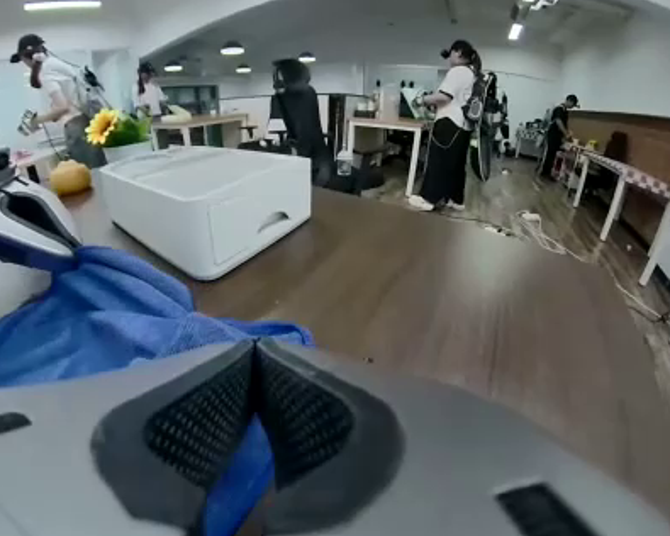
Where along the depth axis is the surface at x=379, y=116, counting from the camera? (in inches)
It's about 105.6 in away.
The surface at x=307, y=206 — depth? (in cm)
About 35.1 cm from the camera.
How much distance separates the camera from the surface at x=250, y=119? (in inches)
That's 105.4 in.
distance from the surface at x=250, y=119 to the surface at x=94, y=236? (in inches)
About 121.0 in apart.
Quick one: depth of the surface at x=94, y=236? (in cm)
Estimated at 25.4 cm.
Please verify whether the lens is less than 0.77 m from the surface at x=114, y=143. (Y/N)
Y
